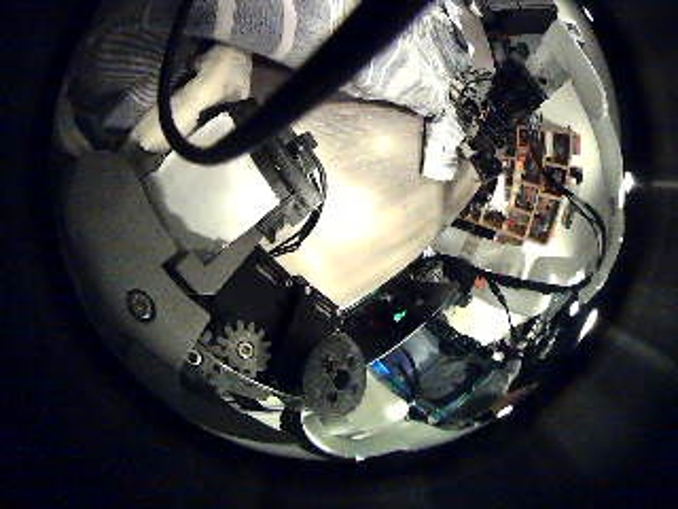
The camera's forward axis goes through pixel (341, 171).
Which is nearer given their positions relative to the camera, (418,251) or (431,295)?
(418,251)

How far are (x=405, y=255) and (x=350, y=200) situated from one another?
187 mm

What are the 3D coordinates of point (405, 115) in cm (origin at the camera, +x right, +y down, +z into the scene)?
(8.9, -7.7, 20.6)

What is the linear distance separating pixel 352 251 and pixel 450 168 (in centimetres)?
23.1

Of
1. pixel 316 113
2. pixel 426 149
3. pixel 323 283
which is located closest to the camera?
pixel 316 113

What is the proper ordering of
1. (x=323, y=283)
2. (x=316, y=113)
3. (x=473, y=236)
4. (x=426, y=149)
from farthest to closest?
(x=473, y=236) → (x=426, y=149) → (x=323, y=283) → (x=316, y=113)

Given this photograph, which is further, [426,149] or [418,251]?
[418,251]

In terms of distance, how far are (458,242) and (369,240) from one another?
1.171 ft

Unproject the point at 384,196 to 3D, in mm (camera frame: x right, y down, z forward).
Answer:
(57, 33, 209)

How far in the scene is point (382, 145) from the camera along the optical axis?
0.193 metres

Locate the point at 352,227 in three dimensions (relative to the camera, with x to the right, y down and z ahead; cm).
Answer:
(1.4, 7.0, 19.2)

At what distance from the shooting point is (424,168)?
0.236m

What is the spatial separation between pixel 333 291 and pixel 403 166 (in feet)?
0.681

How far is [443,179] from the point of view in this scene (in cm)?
26.5

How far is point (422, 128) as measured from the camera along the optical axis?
22.8 cm

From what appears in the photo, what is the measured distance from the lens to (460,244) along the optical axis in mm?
364

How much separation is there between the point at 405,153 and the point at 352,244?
144 millimetres

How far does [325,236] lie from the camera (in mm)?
175

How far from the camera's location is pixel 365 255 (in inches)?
8.38

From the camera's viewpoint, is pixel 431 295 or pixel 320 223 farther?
pixel 431 295

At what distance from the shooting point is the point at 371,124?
0.180 metres

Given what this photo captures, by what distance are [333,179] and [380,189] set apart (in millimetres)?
70

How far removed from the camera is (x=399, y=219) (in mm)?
235
